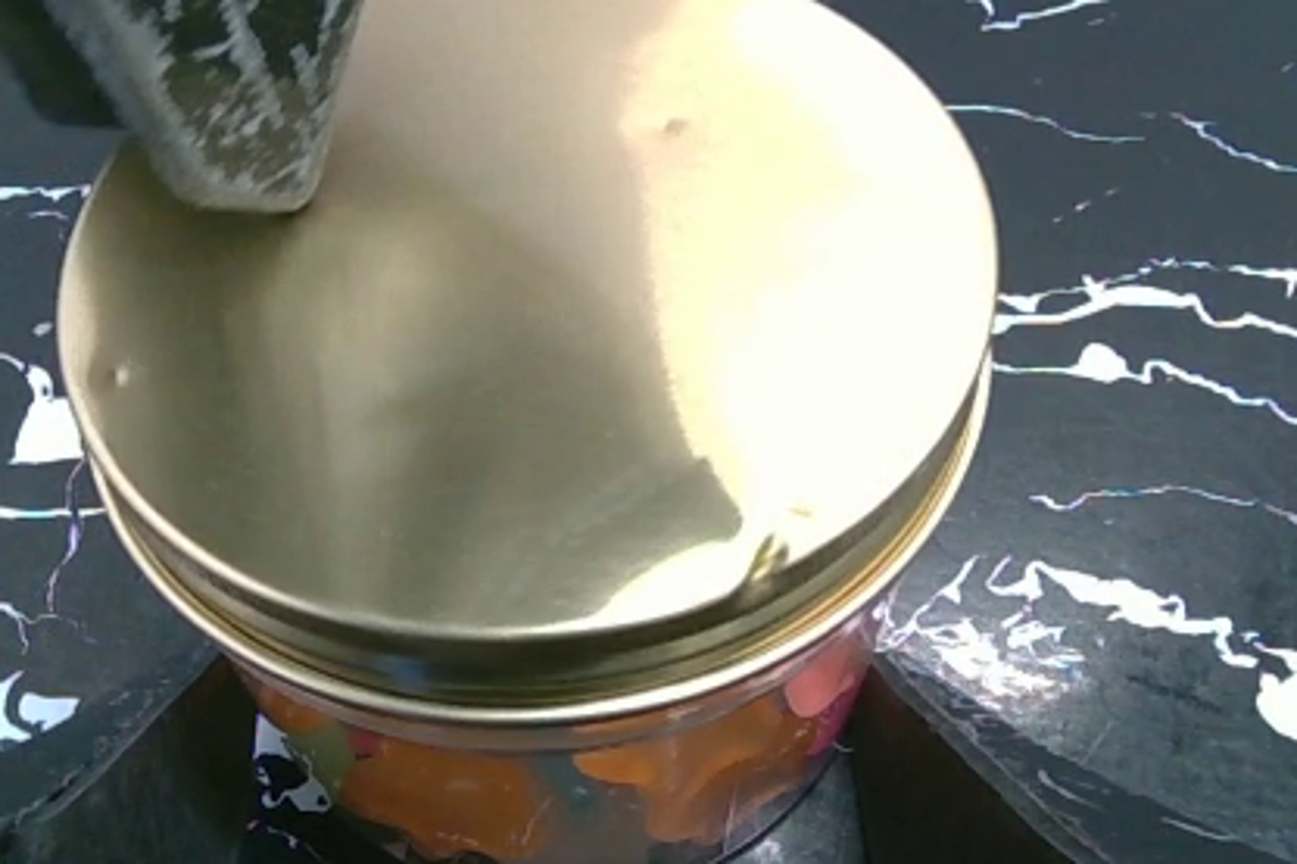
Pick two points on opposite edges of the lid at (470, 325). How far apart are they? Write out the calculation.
Physical span ≈ 7.7 cm
Opposite edges: (60, 325), (989, 325)
Span in pixels = 989 − 60 = 929 px
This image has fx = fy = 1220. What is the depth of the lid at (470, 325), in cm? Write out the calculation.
Depth = focal length × physical span ÷ span in pixels = 1220 × 7.7 ÷ 929 = 10.1 cm
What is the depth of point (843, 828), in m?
0.146
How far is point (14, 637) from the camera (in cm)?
16.7
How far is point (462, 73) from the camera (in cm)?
11.6
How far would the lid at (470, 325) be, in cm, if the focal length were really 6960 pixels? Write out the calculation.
Depth = focal length × physical span ÷ span in pixels = 6960 × 7.7 ÷ 929 = 57.7 cm
